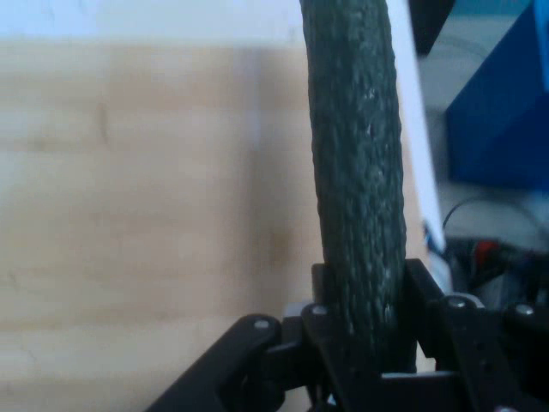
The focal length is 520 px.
the surface at (449, 99) vs the surface at (409, 87) farther: The surface at (449, 99)
more distant of the surface at (85, 274) / the surface at (61, 39): The surface at (61, 39)
the surface at (248, 301) depth estimate: 277mm
direct distance the surface at (85, 278)–the surface at (85, 274): 2mm
